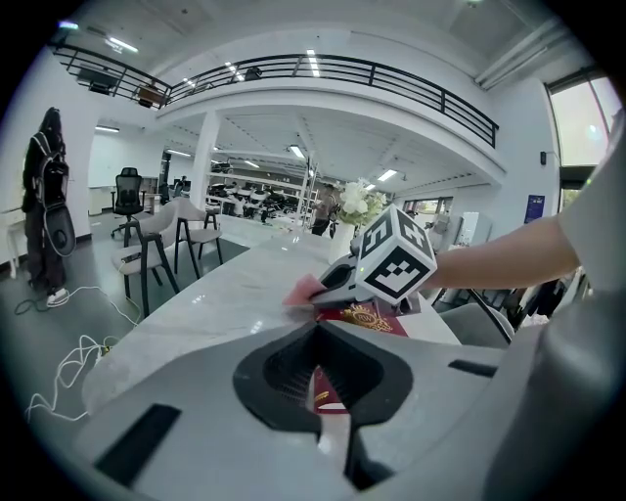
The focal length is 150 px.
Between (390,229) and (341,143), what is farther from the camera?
(341,143)

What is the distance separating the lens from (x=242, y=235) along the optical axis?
2778 millimetres

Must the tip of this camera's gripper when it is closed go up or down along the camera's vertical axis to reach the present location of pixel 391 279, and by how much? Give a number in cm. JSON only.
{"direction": "up", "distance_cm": 2.2}

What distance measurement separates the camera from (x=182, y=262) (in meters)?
1.492

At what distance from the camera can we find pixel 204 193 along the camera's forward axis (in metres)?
2.405

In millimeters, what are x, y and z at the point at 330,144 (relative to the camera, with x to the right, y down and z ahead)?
(412, -2652, 3293)

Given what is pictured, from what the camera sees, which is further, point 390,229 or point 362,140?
point 362,140

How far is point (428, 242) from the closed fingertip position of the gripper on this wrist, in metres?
0.149

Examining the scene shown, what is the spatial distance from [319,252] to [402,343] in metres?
0.642

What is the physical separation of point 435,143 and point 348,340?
9.286ft

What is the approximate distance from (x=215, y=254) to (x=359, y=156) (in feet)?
13.193

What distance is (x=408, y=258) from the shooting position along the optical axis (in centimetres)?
12.7

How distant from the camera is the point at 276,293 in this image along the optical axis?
0.332 m

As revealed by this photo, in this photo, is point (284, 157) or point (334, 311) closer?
point (334, 311)

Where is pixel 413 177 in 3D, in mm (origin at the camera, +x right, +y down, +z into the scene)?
(2889, -2071, 3594)

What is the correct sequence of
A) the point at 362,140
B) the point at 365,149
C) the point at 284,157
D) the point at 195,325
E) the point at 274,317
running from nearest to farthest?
1. the point at 195,325
2. the point at 274,317
3. the point at 284,157
4. the point at 362,140
5. the point at 365,149

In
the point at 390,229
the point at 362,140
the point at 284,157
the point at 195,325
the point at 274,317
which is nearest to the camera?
the point at 390,229

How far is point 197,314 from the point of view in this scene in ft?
0.670

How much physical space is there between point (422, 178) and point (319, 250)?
4.537 meters

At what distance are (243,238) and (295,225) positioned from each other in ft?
4.106

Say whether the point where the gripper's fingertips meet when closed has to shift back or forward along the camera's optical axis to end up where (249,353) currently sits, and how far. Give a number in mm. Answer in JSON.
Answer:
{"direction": "back", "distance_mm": 50}

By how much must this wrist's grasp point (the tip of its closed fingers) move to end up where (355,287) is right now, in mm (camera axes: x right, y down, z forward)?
(48, -1, 83)

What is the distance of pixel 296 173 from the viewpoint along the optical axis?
464.5 centimetres

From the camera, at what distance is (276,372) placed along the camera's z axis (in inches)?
2.30

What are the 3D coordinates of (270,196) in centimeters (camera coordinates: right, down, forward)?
(-73.1, -88.6, 236.4)

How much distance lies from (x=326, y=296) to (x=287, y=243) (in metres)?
0.531

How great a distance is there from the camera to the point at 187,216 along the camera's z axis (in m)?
1.216
